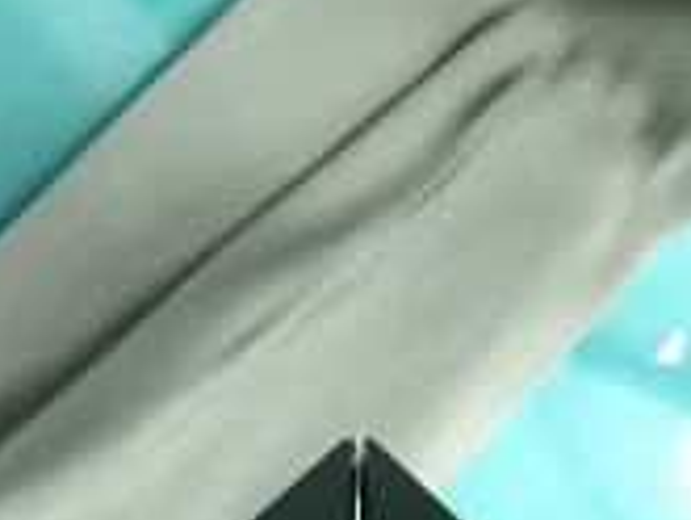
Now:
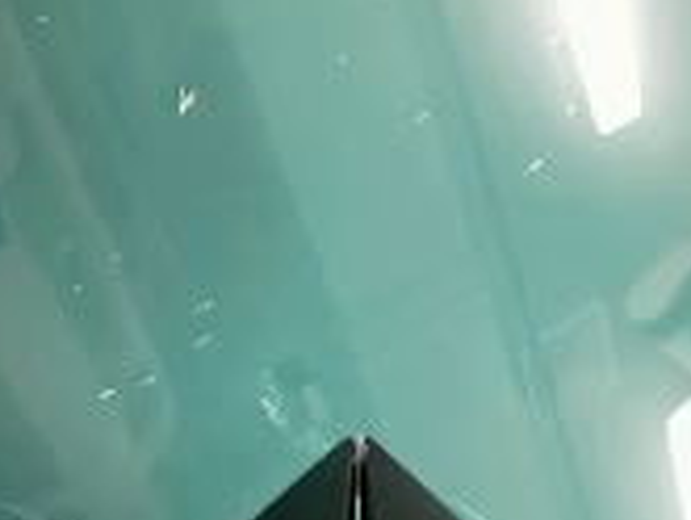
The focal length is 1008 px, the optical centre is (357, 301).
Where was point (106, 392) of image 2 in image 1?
out of view
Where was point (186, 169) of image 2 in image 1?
out of view
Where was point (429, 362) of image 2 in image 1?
out of view
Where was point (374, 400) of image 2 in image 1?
out of view
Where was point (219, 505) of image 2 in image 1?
out of view
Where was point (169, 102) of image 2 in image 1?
out of view
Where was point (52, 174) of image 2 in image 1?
out of view
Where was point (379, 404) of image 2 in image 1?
out of view
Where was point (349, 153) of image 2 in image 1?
out of view
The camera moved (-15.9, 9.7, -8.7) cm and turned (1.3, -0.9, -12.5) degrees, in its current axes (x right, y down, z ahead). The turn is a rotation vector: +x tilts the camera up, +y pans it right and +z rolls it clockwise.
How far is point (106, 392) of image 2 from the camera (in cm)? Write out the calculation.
Same point in image 1: out of view, so can't triangulate
Depth ≈ 31.7 cm
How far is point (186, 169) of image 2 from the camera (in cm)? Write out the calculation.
Same point in image 1: out of view, so can't triangulate
Depth ≈ 31.3 cm
